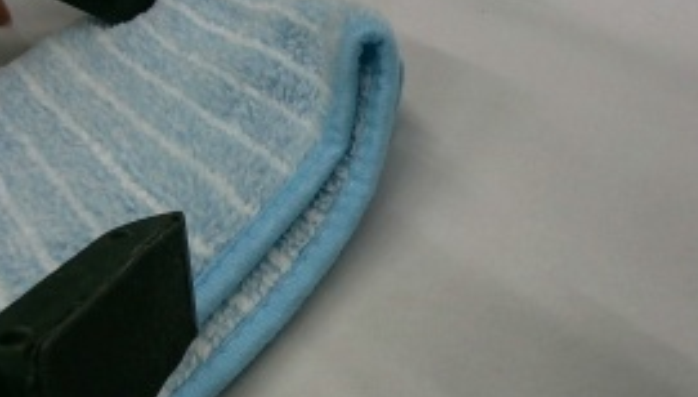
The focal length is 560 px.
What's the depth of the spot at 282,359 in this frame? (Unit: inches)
5.6 inches, roughly.
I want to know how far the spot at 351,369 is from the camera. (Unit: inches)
About 5.3 inches.
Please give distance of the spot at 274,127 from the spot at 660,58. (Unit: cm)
About 11.6 centimetres.
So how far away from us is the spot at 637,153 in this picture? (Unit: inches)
It's roughly 5.7 inches from the lens.
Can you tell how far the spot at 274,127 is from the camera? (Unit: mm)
Close to 157 millimetres.
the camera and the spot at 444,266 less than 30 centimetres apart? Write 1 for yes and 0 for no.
1
